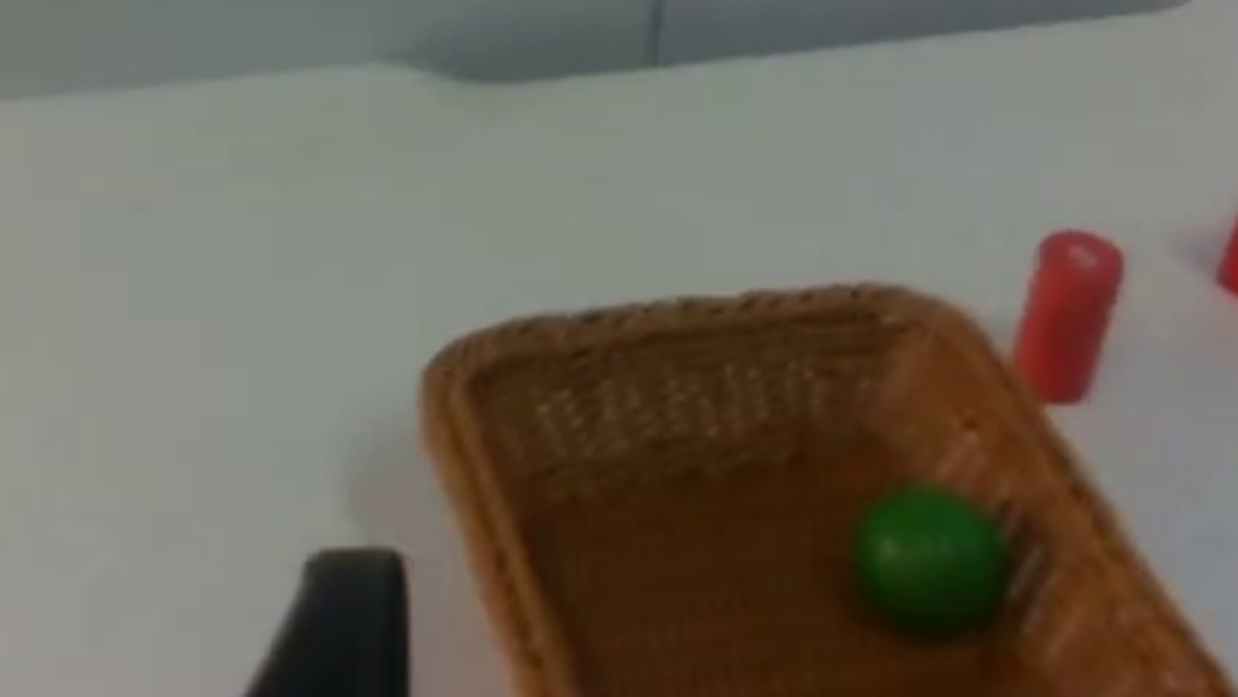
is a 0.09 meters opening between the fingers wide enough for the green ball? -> Yes.
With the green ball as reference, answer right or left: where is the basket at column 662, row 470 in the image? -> Left.
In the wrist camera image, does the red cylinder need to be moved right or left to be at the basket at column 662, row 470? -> Left.
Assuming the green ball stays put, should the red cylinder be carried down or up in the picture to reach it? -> Down.
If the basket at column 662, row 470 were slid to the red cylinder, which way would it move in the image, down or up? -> Up.
